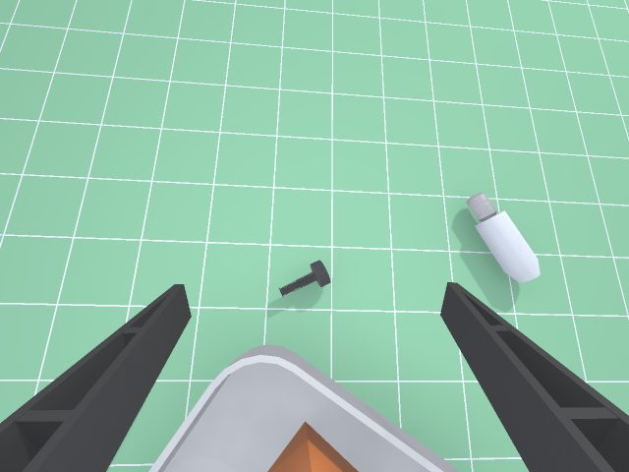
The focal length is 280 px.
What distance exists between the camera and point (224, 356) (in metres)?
0.13

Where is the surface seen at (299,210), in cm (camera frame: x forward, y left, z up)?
(14.8, 0.8, 1.3)

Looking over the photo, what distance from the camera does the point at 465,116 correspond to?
0.565 feet

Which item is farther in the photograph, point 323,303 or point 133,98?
point 133,98

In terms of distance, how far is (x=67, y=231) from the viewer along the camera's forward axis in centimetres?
13.6

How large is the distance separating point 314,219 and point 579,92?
19.4cm

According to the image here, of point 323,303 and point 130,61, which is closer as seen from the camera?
point 323,303

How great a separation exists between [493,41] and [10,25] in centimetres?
29.5

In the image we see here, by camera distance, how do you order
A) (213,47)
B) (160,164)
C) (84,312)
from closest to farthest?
1. (84,312)
2. (160,164)
3. (213,47)

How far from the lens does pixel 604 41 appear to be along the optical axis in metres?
0.20

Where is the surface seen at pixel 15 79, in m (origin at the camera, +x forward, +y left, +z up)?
(0.155, 0.163, 0.085)

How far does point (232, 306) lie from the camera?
134 millimetres

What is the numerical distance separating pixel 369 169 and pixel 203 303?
4.31 inches

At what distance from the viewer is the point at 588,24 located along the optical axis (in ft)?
0.66

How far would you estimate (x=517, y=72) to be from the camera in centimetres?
18.5

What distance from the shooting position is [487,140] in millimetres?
169

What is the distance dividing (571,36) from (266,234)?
0.25 meters
